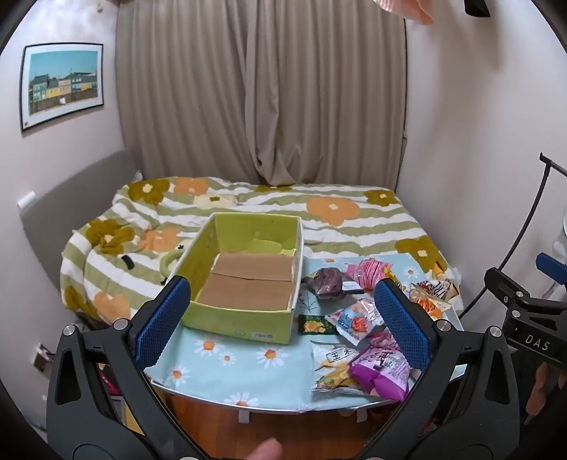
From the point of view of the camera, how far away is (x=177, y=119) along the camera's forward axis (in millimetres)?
1355

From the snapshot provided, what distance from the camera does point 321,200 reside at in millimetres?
1256

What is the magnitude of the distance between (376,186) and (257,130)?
1.005m

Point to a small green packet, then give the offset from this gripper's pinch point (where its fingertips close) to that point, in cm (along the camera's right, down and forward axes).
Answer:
(314,324), offset (6.7, 20.0, 29.9)

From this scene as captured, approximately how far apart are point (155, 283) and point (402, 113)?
5.886ft

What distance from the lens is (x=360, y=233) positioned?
104.2 centimetres

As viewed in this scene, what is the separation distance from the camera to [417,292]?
0.396 metres

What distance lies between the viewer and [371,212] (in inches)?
46.02

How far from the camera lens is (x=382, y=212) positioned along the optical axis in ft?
3.857

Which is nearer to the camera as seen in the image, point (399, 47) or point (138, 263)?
point (138, 263)

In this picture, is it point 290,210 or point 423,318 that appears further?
point 290,210

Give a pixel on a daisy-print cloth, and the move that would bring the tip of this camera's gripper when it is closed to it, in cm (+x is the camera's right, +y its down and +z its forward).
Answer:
(226, 357), offset (-11.4, 25.4, 23.5)

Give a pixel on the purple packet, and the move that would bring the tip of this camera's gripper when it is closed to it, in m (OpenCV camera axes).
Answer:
(379, 368), offset (0.150, 0.203, 0.124)

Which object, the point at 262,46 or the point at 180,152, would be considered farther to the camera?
the point at 180,152

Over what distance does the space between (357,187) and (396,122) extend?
57.5cm

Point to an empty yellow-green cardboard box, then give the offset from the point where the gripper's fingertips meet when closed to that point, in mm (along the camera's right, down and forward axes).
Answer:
(247, 279), offset (-93, 132, 426)

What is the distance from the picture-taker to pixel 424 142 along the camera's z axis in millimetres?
1128

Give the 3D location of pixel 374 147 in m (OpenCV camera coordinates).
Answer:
(0.686, -0.513, 1.487)

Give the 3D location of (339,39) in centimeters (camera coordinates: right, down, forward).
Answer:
(38.1, -119.7, 108.1)

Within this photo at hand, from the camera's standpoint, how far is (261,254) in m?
0.635

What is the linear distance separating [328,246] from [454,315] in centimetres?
65.0
